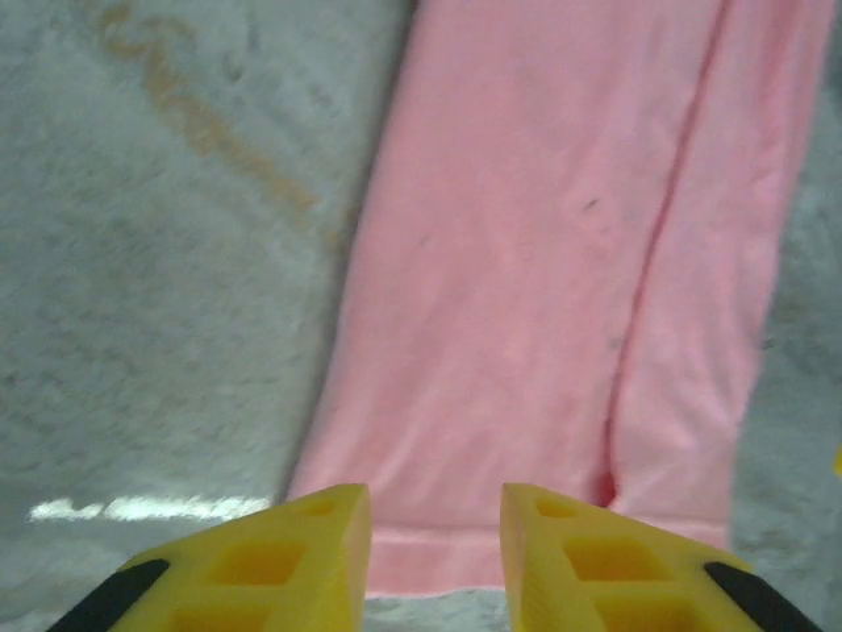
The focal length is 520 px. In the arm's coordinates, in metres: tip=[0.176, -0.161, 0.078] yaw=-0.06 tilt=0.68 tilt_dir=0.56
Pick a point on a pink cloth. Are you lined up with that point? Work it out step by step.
Pink cloth: pixel (562, 270)
Going straight down, the gripper lands at: (307, 425)
Error right in the picture ≈ 0.097 m
Error up in the picture ≈ 0.046 m
Picture right, in the arm's axes = (cos(yaw), sin(yaw)) = (cos(-0.06), sin(-0.06)) = (0.998, -0.060)
Picture up, in the arm's axes = (-sin(yaw), cos(yaw)) = (0.060, 0.998)
Move = error right · picture right + error up · picture up = 0.097 · (0.998, -0.060) + 0.046 · (0.060, 0.998) = (0.100, 0.040) m
Goal = tip + move = (0.176, -0.161) + (0.100, 0.040) = (0.276, -0.121) m
Length of the move = √(0.100² + 0.040²) = 0.108 m
Lined up (within 0.02 m)? 0.108 ≥ 0.02, so no
